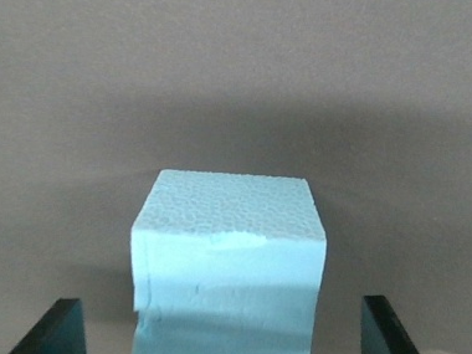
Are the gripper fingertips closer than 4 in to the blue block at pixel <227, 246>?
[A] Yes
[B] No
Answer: [A] Yes
